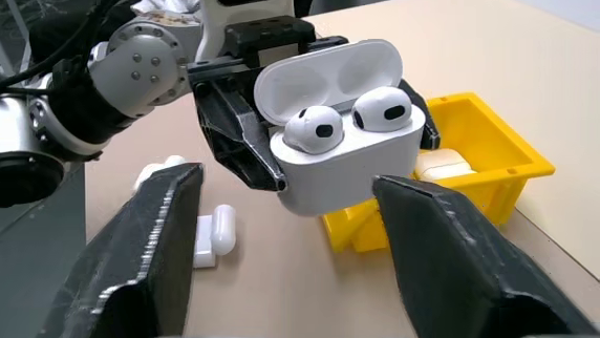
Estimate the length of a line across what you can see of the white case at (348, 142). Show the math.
Physical size ≈ 5.3 cm
Edge pixels: (325, 49), (363, 201)
Size in pixels = √((363 − 325)² + (201 − 49)²) = 157 px
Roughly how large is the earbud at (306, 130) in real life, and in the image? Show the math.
Physical size ≈ 1.8 cm
Edge pixels: (284, 130), (342, 130)
Size in pixels = 342 − 284 = 58 px
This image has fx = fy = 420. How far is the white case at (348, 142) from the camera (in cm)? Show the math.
Distance from the camera = focal length × physical size ÷ size in pixels = 420 × 5.3 ÷ 157 = 14.2 cm
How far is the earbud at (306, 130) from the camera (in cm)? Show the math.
Distance from the camera = focal length × physical size ÷ size in pixels = 420 × 1.8 ÷ 58 = 13.0 cm
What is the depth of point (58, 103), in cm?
27.5
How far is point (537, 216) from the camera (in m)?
0.352
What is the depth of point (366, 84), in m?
0.141
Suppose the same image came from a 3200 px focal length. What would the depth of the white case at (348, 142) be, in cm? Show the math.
Distance from the camera = focal length × physical size ÷ size in pixels = 3200 × 5.3 ÷ 157 = 108.0 cm
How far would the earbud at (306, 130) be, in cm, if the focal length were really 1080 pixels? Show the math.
Distance from the camera = focal length × physical size ÷ size in pixels = 1080 × 1.8 ÷ 58 = 33.5 cm
